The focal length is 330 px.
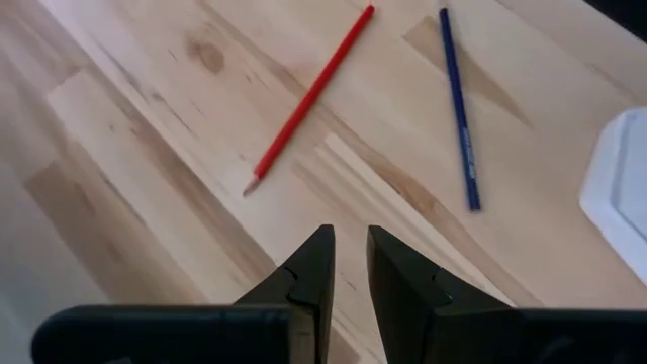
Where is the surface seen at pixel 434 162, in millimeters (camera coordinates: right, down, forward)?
(74, -15, 223)

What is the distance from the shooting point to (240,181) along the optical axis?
219 millimetres

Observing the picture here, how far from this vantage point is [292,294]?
6.3 cm

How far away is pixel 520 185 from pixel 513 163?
16 millimetres

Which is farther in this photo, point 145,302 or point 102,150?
point 102,150

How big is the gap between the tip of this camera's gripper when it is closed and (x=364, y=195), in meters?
0.109

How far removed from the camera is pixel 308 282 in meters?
0.068

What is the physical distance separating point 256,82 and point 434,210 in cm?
15.5

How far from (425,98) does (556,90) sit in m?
0.099

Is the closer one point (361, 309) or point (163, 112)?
point (361, 309)

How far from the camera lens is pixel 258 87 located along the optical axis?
23.9cm

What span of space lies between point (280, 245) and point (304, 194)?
3.6 centimetres

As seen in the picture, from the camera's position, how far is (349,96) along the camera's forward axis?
0.778 feet

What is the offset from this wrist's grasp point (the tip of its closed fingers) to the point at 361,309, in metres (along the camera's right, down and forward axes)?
(0.011, 0.057, 0.088)

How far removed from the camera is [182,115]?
233 millimetres

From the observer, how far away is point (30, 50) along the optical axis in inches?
9.75

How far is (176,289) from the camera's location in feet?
0.657

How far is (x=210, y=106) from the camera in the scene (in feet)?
0.770

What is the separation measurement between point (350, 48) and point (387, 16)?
42 mm

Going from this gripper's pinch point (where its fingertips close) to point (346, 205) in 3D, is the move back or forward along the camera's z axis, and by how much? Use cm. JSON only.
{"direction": "forward", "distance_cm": 10.6}

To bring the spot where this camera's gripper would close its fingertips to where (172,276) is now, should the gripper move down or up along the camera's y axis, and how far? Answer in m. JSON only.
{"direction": "down", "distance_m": 0.038}

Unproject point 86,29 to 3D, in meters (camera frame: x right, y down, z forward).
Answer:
(-0.187, -0.121, 0.253)

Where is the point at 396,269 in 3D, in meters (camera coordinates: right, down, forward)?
(0.016, 0.019, 0.073)

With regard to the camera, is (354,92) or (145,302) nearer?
(145,302)

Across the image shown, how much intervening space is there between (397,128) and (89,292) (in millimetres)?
225
